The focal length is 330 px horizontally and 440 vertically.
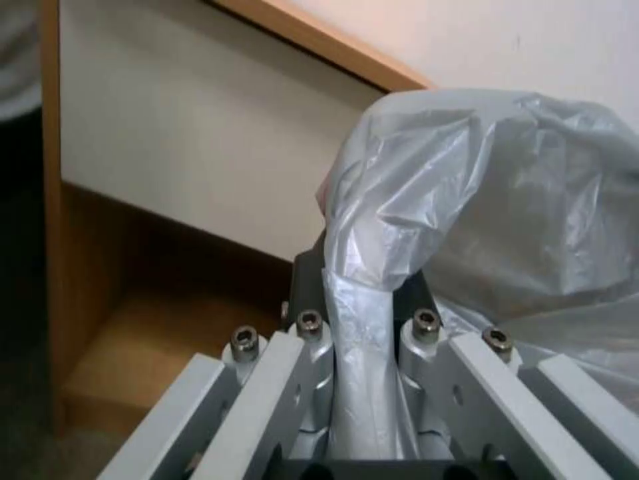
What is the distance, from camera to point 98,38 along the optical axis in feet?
0.787

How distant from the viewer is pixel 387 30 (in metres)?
0.547

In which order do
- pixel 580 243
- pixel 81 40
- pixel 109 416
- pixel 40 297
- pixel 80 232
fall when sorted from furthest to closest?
pixel 40 297, pixel 109 416, pixel 80 232, pixel 81 40, pixel 580 243

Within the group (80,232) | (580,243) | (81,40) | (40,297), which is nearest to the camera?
(580,243)

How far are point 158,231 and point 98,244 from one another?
226 millimetres

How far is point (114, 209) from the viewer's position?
0.397 meters

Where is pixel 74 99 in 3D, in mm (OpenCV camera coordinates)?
(-194, -84, 254)

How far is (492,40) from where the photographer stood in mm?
563

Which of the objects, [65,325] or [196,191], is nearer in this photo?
[196,191]

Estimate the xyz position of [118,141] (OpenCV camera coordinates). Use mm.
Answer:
(-167, -62, 269)

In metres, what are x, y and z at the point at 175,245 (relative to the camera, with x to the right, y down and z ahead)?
(-0.272, 0.006, 0.612)

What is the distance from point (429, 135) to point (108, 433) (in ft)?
1.583

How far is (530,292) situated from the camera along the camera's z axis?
0.535 ft

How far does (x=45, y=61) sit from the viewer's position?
243mm

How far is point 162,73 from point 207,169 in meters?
0.065

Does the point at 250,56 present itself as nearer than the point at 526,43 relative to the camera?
Yes

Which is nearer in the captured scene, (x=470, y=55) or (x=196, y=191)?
(x=196, y=191)

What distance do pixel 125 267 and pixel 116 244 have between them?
2.25 inches

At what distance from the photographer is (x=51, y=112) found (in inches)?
10.11

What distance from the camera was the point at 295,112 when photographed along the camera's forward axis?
26.9cm

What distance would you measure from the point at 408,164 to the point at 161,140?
0.752 ft

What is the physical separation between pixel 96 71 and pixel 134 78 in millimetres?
28

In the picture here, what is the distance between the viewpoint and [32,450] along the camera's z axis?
379mm
